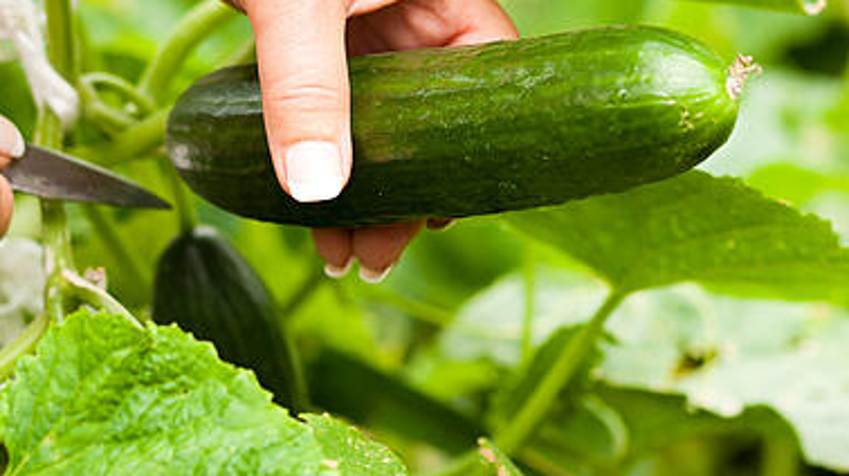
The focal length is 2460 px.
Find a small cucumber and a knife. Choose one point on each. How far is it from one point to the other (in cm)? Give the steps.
Small cucumber: at (477, 126), depth ~ 74.9 cm
Knife: at (75, 180), depth ~ 81.2 cm
Difference across the image ~ 13.4 cm
Depth difference = 81.2 - 74.9 = 6.3 cm
Total distance = sqrt(difference across the image**2 + depth difference**2) = sqrt(13.4**2 + 6.3**2) = 14.8 cm
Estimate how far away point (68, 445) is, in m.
0.678
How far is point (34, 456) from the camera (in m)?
0.673
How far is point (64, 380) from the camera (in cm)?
68.3
